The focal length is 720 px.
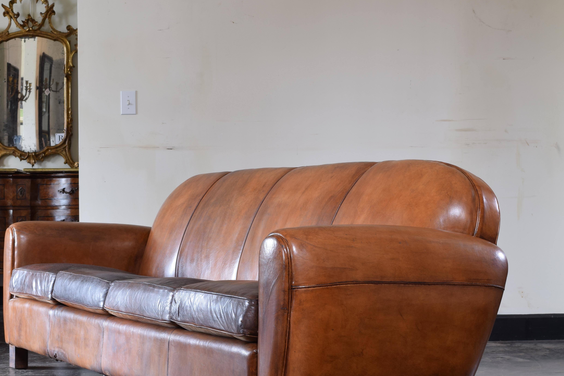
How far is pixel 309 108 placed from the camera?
12.8ft

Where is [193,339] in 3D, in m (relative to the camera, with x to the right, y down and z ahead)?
(-0.24, 0.41, 1.96)

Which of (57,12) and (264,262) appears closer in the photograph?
(264,262)

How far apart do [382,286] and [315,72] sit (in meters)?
2.32

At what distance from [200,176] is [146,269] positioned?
0.48 meters

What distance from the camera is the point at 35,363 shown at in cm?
314

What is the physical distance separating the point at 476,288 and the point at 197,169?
85.9 inches

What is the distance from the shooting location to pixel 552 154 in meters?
3.96

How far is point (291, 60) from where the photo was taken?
3900mm

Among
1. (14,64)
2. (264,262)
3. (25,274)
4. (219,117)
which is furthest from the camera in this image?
(14,64)

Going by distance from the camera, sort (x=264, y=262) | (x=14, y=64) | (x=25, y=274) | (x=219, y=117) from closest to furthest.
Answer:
(x=264, y=262) → (x=25, y=274) → (x=219, y=117) → (x=14, y=64)

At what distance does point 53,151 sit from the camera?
18.9 ft

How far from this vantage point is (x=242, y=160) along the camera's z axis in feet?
12.6

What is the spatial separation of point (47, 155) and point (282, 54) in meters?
2.72

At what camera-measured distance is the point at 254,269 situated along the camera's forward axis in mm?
2536

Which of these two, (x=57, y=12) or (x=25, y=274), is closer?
(x=25, y=274)

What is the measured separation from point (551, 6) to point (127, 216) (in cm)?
255

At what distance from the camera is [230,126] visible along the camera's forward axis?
3.86 metres

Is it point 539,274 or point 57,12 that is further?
point 57,12

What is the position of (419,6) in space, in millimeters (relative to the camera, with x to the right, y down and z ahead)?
(737, -977, 3968)

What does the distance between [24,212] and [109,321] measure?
10.7 ft

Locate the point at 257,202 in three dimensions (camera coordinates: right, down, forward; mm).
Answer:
(-94, 54, 2737)

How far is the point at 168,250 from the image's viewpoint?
9.89 ft
